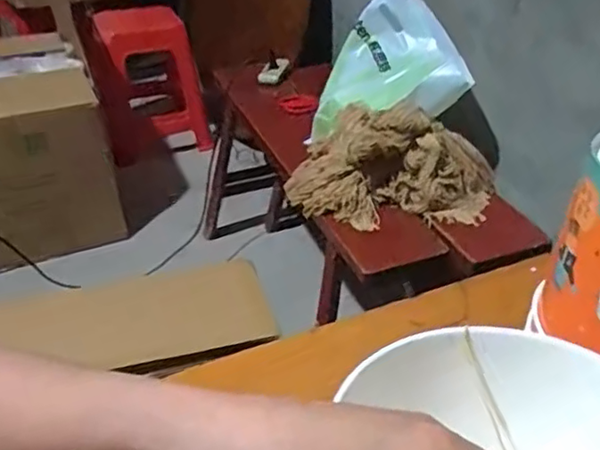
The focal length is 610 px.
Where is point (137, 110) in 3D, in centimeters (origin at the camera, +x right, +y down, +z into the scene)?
(-63.5, -44.9, 245.8)

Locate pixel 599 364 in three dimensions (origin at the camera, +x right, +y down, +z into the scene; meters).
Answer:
(0.162, 0.075, 0.317)

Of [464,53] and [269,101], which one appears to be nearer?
[464,53]

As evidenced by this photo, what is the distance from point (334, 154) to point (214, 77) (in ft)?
1.97

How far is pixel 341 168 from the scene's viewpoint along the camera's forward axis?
103.1 cm

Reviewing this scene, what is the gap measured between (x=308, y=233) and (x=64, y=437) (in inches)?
66.03

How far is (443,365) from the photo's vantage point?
1.049 ft

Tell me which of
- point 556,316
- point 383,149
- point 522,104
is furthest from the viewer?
point 522,104

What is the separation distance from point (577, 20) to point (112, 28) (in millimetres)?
1513

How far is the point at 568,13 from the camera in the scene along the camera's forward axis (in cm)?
117.5

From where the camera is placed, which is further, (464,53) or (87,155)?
(87,155)

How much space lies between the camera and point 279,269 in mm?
1986

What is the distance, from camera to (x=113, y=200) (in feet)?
5.66

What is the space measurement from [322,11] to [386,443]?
75.55 inches

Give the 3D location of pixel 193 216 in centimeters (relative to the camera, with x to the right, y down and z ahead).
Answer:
(-29.8, -2.1, 173.8)

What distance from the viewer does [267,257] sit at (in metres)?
1.96

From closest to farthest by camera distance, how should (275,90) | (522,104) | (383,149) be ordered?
(383,149)
(522,104)
(275,90)

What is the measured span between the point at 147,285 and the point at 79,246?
0.89 meters

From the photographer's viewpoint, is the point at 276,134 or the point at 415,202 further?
the point at 276,134

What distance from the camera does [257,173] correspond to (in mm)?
1716

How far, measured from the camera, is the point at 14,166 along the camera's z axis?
5.162ft

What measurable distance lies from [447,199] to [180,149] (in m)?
1.45

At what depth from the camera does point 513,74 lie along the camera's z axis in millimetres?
1280
